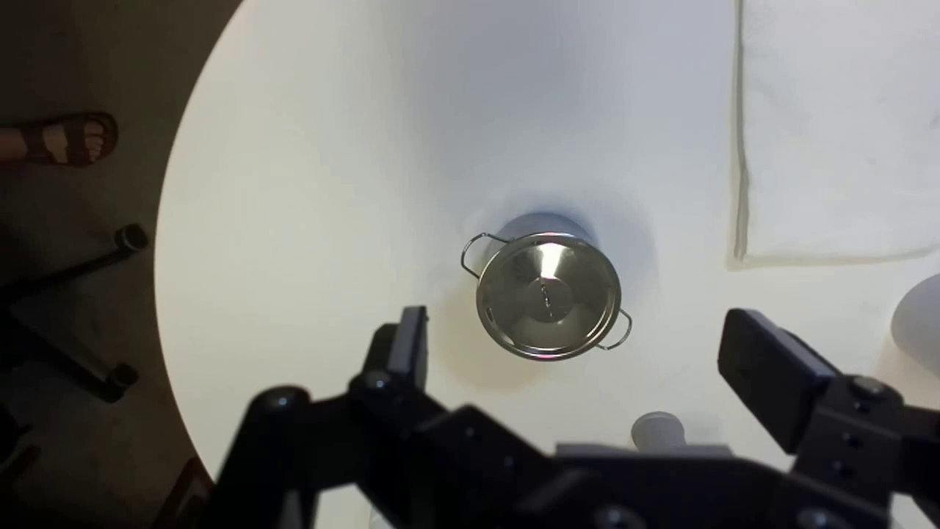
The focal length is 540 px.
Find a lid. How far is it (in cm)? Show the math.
Position in the image: (549, 283)
Edges: (476, 296), (620, 296)
Size in the image = 620 − 476 = 144 px
Actual size ≈ 9.6 cm
Distance = focal length × actual size ÷ size in the image = 540 × 9.6 ÷ 144 = 36.0 cm
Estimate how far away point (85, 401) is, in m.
1.63
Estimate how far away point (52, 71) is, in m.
1.21
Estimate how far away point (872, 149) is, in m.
0.37
